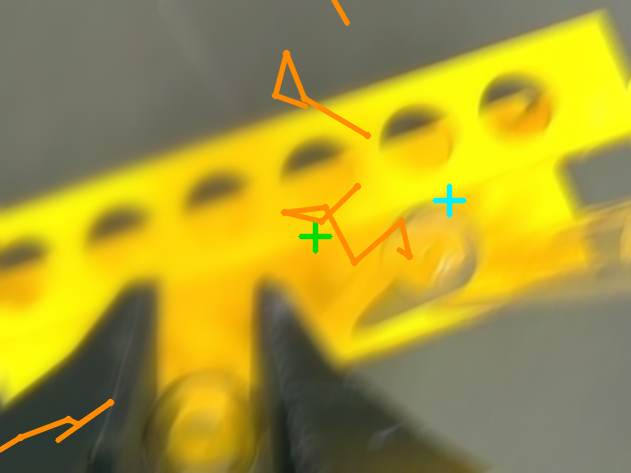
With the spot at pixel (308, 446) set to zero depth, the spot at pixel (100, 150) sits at 27.6cm.
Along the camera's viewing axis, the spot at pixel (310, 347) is 11.3cm out.
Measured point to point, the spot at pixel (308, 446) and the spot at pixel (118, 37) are 31.4cm apart.
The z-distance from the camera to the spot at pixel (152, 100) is 36.3cm.
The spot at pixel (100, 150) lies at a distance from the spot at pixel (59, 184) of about 2.2cm.
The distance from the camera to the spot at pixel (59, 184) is 35.5cm.
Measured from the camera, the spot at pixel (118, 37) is 36.7cm away.
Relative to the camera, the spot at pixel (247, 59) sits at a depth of 36.8cm.
